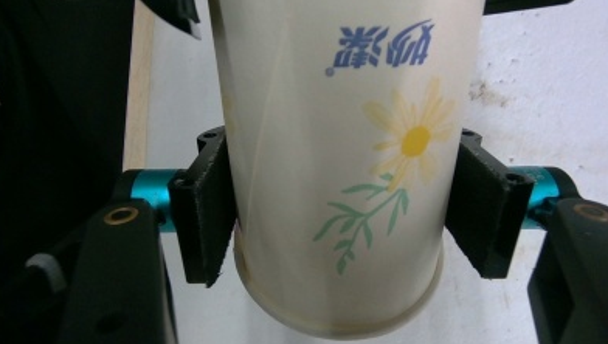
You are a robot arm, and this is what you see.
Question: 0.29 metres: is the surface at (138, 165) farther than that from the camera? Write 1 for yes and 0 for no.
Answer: 0

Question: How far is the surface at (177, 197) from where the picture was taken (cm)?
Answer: I'd say 7.3 centimetres.

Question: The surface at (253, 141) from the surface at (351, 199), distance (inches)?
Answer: Around 1.0 inches.

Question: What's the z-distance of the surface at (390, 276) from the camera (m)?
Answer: It's roughly 0.087 metres from the lens.

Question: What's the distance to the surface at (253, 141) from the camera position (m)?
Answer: I'd say 0.076 metres.

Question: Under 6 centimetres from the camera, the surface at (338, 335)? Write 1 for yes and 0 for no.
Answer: 0

